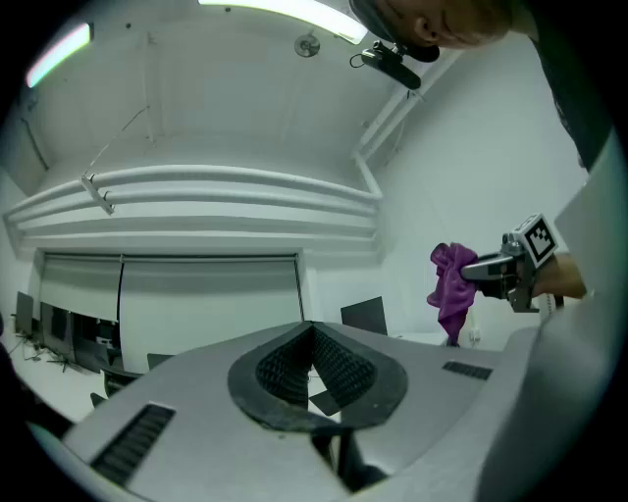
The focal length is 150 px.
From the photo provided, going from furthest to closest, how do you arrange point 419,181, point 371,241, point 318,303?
point 371,241 > point 419,181 > point 318,303

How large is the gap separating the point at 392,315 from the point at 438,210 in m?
1.254

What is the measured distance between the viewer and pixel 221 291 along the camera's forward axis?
111.3 cm

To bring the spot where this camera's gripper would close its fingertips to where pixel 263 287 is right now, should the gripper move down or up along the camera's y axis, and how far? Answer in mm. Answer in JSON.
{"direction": "down", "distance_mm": 289}

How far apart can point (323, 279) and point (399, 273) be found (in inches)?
36.44

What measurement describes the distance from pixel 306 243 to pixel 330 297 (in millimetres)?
548

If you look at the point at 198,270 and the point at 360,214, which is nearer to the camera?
the point at 198,270

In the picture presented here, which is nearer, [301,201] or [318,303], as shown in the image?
[301,201]

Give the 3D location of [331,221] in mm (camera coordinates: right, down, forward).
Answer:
(199, -293, 1474)

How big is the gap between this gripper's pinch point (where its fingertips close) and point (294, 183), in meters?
0.924

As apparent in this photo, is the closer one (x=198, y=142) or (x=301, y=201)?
(x=301, y=201)

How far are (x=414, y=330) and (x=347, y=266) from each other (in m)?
1.042

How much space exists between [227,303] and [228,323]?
16.3 cm

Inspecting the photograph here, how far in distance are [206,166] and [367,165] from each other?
2034 millimetres

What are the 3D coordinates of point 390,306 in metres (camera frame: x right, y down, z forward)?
(0.930, 0.672, 1.571)

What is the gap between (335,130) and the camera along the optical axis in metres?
1.690

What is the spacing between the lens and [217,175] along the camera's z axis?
696 millimetres

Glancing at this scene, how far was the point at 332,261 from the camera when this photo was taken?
145.3 cm

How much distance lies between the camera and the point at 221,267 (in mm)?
1181

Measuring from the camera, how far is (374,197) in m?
1.168

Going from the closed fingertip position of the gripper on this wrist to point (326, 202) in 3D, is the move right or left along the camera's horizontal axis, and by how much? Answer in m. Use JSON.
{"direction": "right", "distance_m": 0.113}

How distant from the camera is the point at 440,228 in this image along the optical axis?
1.163m

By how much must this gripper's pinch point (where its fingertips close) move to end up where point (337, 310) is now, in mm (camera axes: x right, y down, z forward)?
(224, 498, 1167)

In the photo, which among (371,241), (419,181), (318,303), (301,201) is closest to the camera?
(301,201)

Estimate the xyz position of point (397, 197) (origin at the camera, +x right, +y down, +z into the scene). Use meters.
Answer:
(1.048, -0.637, 1.592)

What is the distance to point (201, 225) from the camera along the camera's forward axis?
3.429 feet

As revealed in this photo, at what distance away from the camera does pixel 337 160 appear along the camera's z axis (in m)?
2.118
